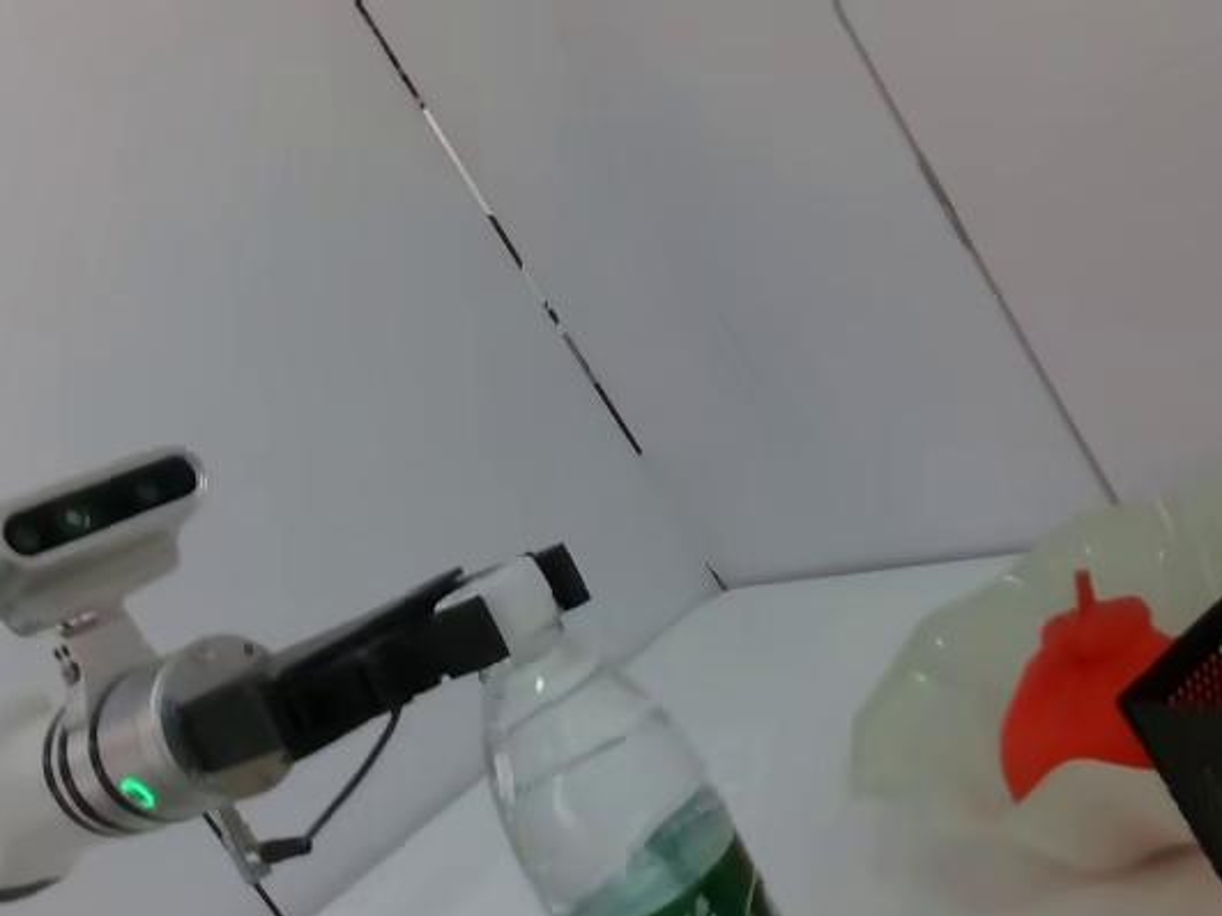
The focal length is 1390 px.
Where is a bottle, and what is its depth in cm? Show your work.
Location: (615, 822)
Edge pixels: (542, 900), (724, 807)
Apparent size = sqrt((724 - 542)^2 + (900 - 807)^2) = 204 px
Physical size ≈ 5.8 cm
Distance from the camera = focal length * physical size / apparent size = 1390 * 5.8 / 204 = 39.5 cm
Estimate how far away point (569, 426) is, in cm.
102.6
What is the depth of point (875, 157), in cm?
68.7
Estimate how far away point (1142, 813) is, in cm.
42.0
